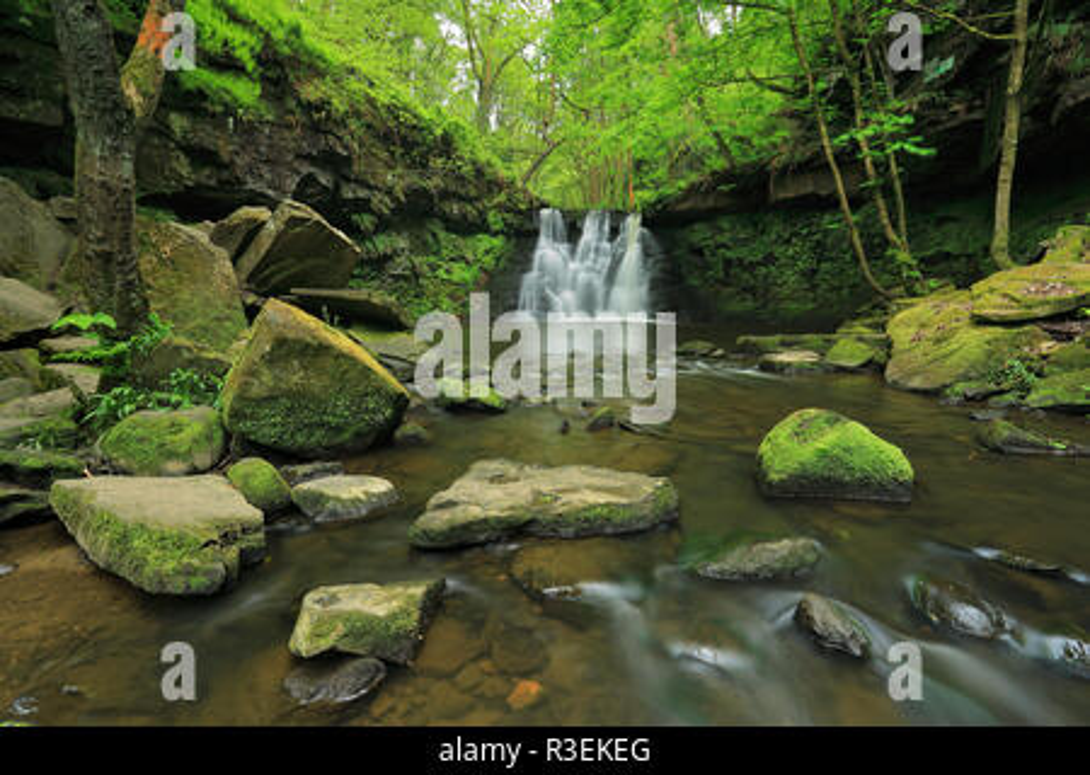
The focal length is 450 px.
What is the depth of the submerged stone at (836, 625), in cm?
182.0
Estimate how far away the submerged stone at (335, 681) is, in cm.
155.7
